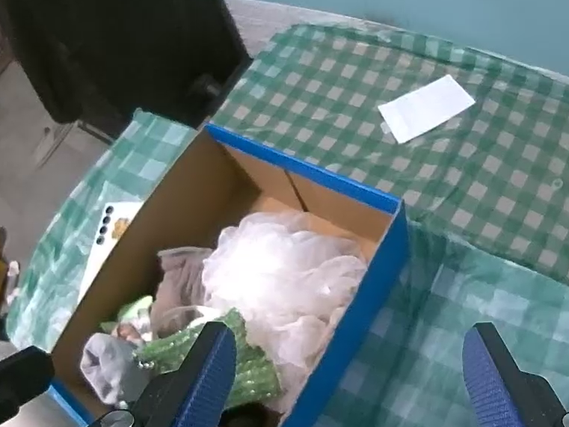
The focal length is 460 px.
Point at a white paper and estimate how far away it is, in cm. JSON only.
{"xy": [428, 108], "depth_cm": 98.1}
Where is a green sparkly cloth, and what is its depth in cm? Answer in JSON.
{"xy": [250, 369], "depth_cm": 33.0}
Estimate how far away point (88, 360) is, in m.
0.327
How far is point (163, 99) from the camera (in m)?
1.227
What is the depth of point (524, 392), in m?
0.089
